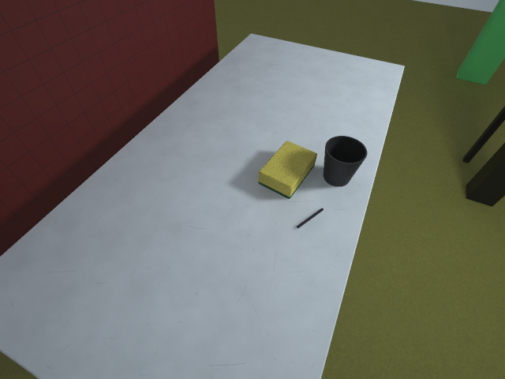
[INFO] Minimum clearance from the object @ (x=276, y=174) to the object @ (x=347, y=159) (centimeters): 2
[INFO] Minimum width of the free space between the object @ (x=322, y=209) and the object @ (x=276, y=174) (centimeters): 5
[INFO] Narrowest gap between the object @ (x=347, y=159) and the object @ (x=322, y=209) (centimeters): 6
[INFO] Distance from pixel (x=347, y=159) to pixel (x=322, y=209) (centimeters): 13
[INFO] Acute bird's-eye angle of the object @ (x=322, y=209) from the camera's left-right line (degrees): 38
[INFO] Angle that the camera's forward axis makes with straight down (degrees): 39
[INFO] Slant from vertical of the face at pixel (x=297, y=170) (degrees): 90
